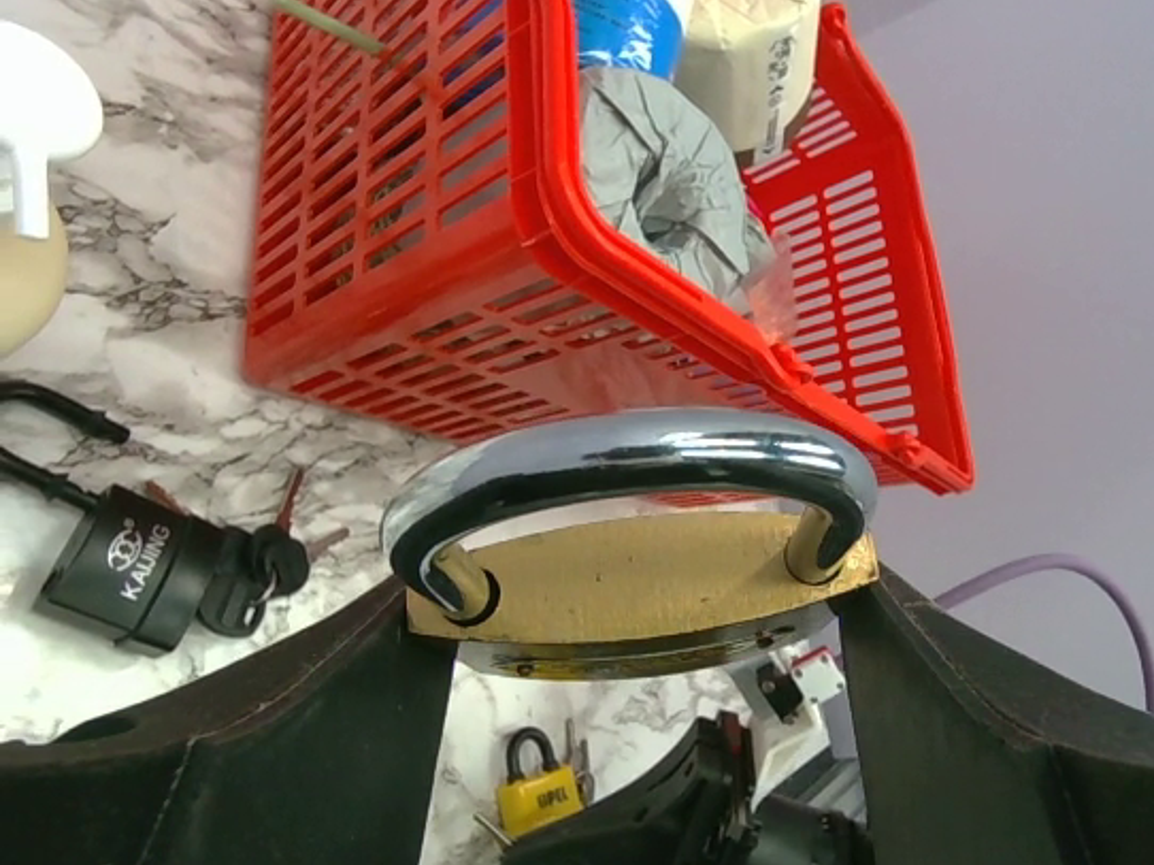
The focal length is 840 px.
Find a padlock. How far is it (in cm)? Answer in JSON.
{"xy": [541, 797], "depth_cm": 47.0}
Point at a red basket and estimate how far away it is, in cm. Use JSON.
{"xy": [448, 290], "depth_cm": 30.3}
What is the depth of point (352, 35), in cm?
35.0
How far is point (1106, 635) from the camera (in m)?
0.754
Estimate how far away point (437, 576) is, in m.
0.104
